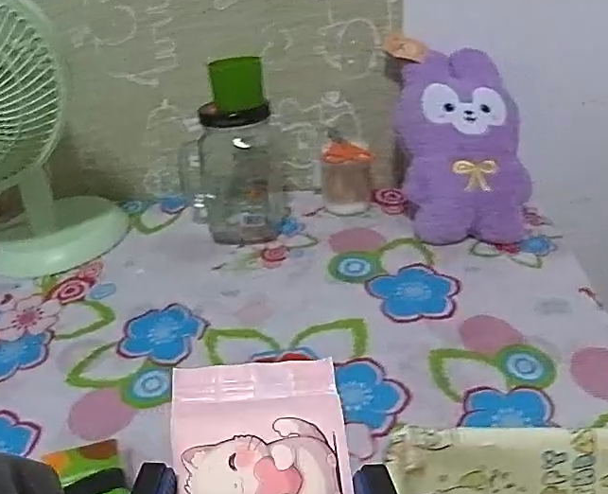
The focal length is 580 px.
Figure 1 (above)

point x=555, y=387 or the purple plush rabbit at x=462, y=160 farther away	The purple plush rabbit at x=462, y=160.
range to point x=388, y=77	65.9 cm.
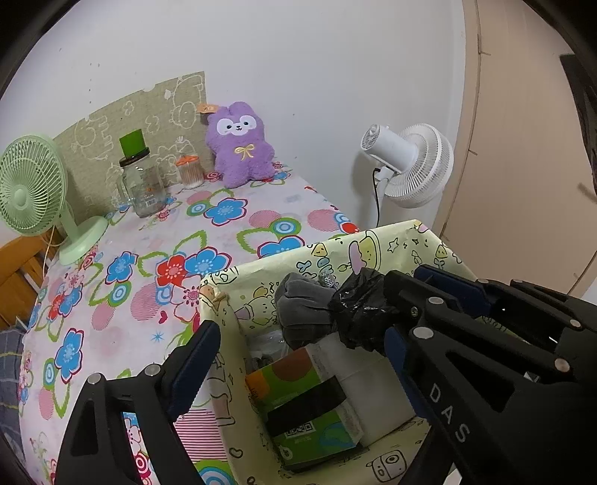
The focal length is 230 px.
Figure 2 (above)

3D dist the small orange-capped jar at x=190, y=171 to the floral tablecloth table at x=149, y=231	17.7 cm.
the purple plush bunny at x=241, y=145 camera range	43.4 cm.
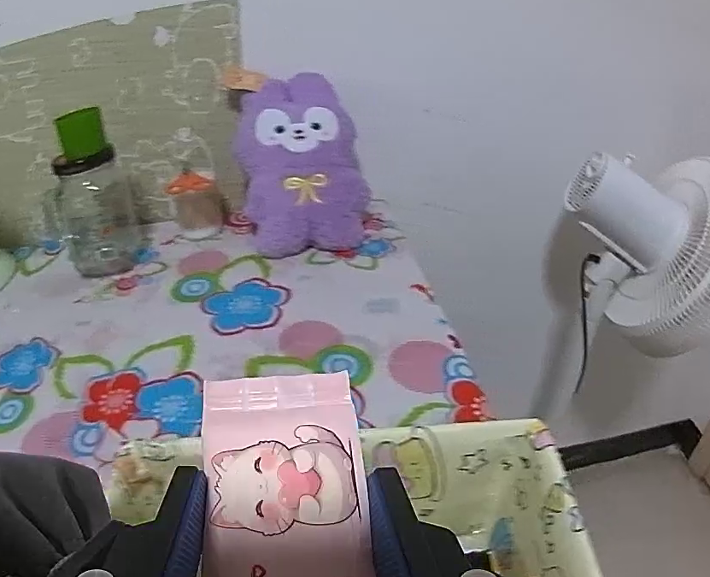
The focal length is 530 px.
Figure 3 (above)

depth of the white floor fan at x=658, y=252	60.0 cm.
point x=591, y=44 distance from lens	64.3 cm.
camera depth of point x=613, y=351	97.1 cm.
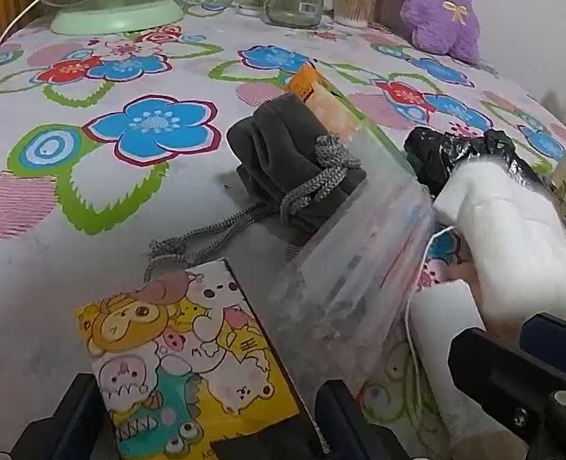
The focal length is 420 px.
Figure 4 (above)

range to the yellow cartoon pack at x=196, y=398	9.3 cm.
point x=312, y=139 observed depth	15.7 cm.
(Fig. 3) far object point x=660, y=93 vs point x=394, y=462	Point x=660, y=93.
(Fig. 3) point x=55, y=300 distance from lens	50.8 cm.
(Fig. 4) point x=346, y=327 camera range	13.7 cm.
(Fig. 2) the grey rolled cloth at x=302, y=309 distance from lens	15.3 cm.
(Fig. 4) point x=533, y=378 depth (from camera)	8.3 cm.
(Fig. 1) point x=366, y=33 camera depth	63.7 cm.
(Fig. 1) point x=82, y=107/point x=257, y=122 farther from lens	Point x=82, y=107.
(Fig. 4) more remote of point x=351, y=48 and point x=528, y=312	Point x=351, y=48.
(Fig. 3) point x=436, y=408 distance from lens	37.2 cm.
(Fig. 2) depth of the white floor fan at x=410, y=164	57.6 cm.
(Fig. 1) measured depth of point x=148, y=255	59.7 cm.
